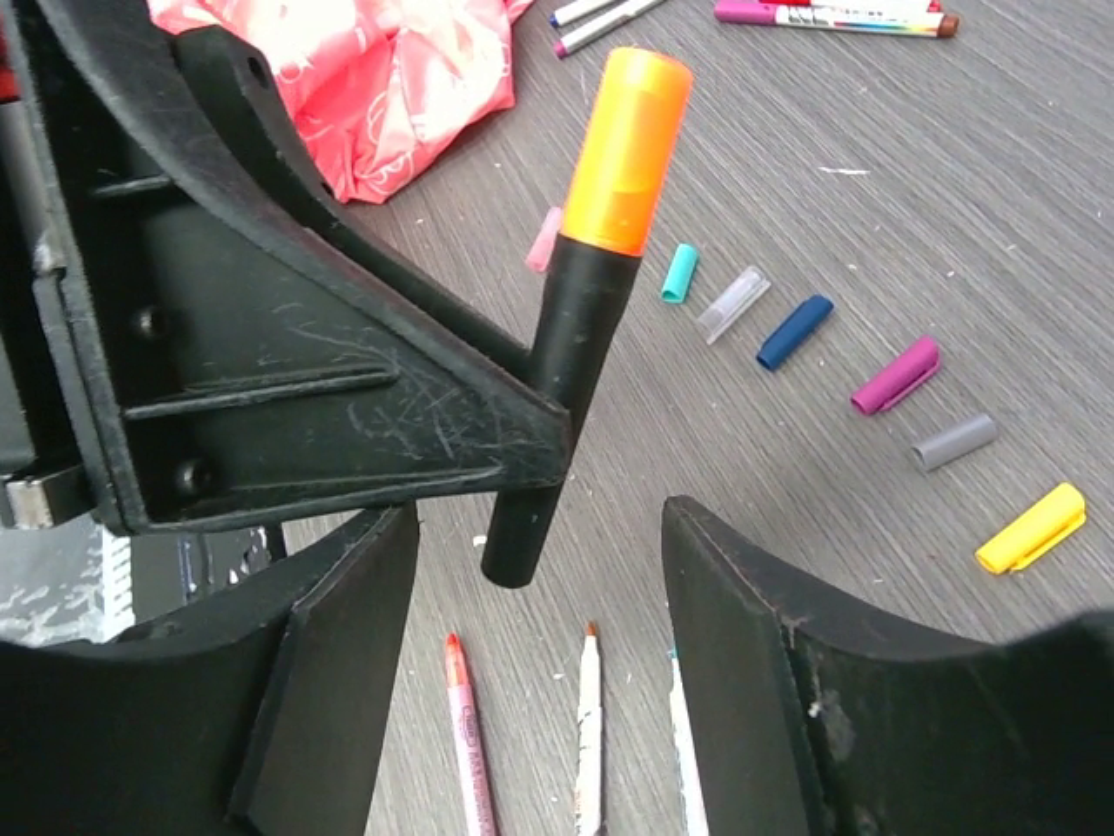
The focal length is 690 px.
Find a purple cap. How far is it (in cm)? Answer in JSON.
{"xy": [918, 364], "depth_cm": 29.3}
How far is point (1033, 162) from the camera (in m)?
0.319
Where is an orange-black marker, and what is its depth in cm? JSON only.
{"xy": [644, 87], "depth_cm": 11.2}
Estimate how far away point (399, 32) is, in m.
0.492
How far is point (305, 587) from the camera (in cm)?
9.1
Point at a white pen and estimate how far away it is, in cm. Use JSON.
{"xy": [589, 713], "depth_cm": 28.9}
